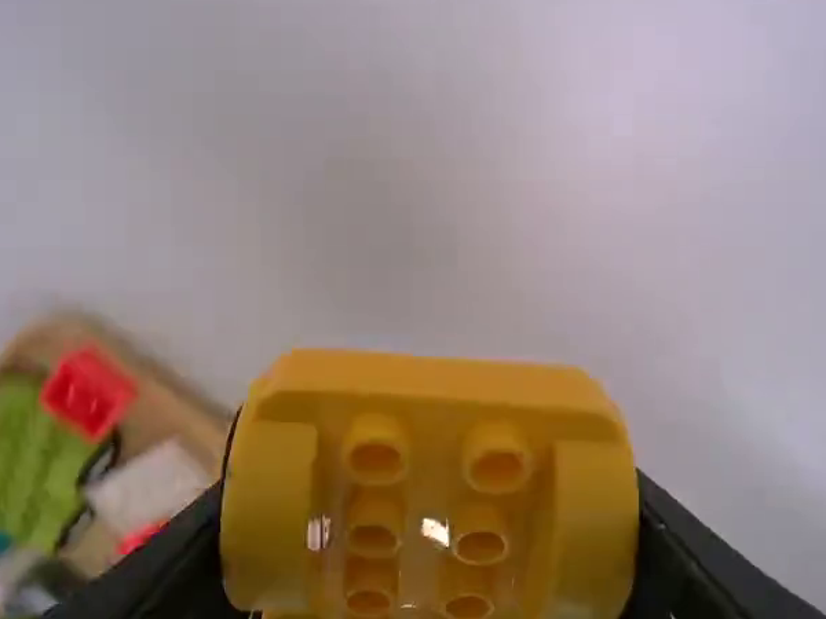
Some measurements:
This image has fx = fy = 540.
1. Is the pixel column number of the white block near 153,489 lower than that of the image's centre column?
yes
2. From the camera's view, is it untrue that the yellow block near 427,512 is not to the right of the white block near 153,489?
yes
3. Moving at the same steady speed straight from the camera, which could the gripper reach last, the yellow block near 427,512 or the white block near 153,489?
the white block
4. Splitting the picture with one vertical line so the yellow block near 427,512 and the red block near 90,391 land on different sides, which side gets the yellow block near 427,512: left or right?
right
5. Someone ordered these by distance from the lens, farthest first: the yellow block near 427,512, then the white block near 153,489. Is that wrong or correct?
wrong
